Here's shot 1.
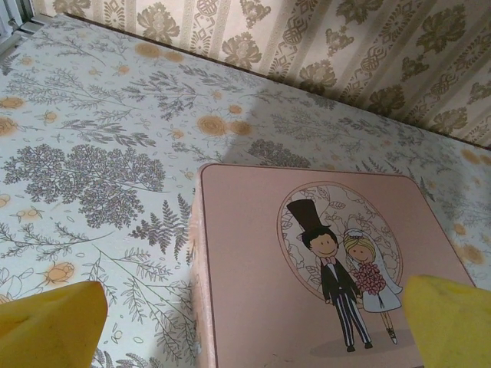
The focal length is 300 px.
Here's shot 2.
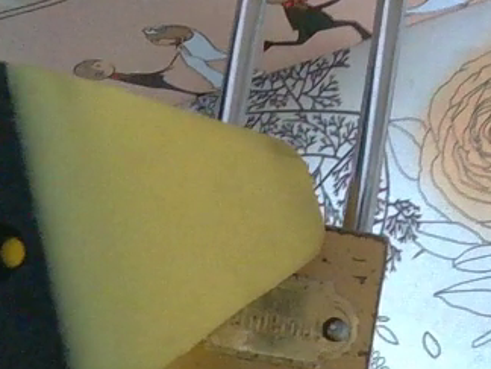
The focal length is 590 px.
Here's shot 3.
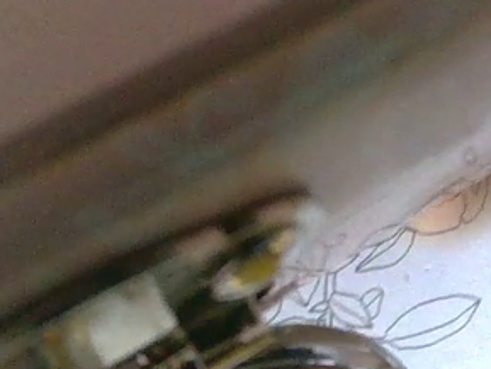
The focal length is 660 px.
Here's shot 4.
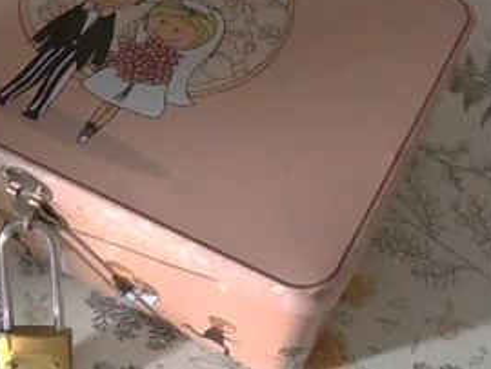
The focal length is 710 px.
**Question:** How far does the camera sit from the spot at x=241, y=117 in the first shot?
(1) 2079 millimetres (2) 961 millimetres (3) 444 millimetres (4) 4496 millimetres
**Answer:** (3)

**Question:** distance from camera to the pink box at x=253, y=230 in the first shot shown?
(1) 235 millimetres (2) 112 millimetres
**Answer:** (1)

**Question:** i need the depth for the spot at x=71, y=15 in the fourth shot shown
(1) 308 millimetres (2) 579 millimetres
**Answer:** (1)

